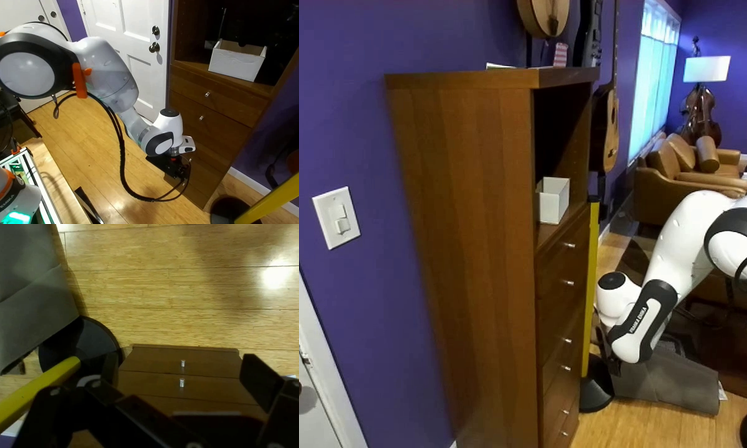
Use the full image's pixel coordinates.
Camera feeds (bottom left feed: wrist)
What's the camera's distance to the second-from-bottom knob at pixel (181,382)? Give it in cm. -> 52.6 centimetres, roughly.
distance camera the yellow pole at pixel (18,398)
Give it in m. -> That's 0.547 metres.
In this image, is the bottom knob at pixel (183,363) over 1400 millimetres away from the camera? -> no
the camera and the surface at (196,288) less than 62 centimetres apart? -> no
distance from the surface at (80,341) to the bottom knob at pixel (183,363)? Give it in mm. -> My estimate is 413 millimetres.
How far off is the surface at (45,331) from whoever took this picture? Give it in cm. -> It's 74.7 centimetres away.
